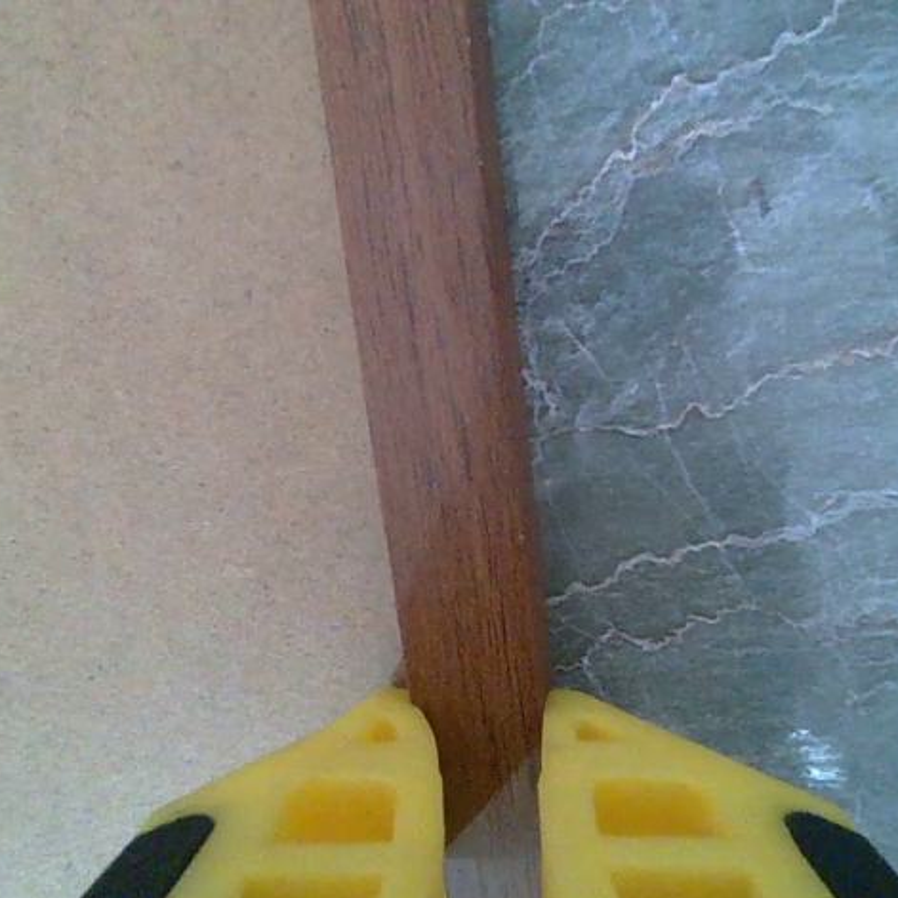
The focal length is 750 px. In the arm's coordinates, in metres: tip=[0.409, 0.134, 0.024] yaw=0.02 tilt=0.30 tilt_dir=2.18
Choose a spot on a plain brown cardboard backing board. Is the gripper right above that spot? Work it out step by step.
Plain brown cardboard backing board: at (107, 382)
Where the gripper would land: (498, 731)
Offset right in the picture ≈ -0.053 m
Offset up in the picture ≈ 0.042 m
Picture right, in the arm's axes = (cos(yaw), sin(yaw)) = (cos(0.02), sin(0.02)) = (1.000, 0.020)
Picture up, in the arm's axes = (-sin(yaw), cos(yaw)) = (-0.020, 1.000)
Move = offset right × picture right + offset up × picture up = -0.053 × (1.000, 0.020) + 0.042 × (-0.020, 1.000) = (-0.054, 0.041) m
Target = tip + move = (0.409, 0.134) + (-0.054, 0.041) = (0.355, 0.175) m
Distance to move = √((-0.054)² + 0.041²) = 0.068 m
Lined up (within 0.02 m)? 0.068 ≥ 0.02, so no
